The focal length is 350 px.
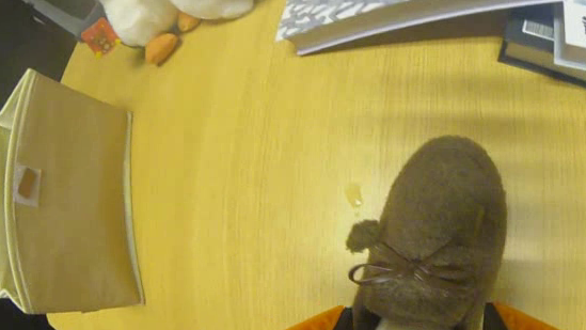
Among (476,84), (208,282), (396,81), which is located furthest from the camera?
(208,282)

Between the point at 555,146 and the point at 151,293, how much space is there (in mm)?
459

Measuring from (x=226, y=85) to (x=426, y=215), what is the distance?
27.3 cm

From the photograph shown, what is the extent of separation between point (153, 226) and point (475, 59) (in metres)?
0.397

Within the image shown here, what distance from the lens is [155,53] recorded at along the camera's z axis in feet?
1.393

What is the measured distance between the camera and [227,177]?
13.89 inches

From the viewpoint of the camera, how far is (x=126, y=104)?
46.6 cm

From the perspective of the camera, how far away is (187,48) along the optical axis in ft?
1.407

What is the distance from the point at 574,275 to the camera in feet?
0.612

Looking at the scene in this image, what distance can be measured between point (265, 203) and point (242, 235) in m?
0.043

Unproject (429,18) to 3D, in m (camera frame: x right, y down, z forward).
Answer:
(0.100, -0.137, 0.243)

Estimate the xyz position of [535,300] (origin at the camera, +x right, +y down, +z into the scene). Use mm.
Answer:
(173, 121, 198)

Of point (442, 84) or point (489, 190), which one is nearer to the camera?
point (489, 190)

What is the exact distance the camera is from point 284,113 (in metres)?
0.338

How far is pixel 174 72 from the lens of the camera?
1.405 ft

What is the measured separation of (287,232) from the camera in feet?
1.028

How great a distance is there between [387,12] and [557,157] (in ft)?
0.627

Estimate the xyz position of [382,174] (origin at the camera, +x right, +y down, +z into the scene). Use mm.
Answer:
(74, 9, 283)

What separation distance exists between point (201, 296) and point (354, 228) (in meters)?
0.194

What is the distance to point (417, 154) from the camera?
0.758 ft

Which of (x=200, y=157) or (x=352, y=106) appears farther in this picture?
(x=200, y=157)

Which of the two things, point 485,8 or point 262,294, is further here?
point 262,294

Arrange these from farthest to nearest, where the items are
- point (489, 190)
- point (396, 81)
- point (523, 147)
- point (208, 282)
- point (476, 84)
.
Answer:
point (208, 282) > point (396, 81) > point (476, 84) > point (523, 147) > point (489, 190)
